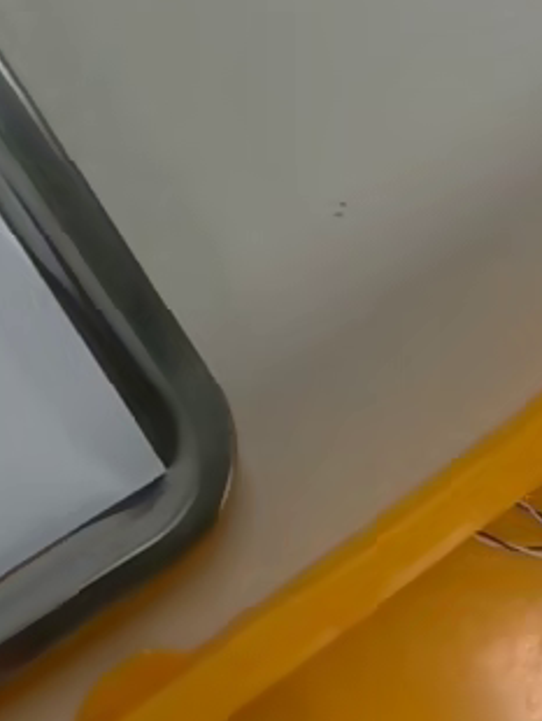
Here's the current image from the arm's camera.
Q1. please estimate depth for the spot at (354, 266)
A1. The camera is 11.6 inches from the spot at (354, 266).

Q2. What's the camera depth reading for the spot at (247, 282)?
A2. It's 11.4 inches away.

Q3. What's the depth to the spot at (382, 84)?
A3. Roughly 11.7 inches from the viewpoint.

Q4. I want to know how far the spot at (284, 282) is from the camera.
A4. It's 11.5 inches away.

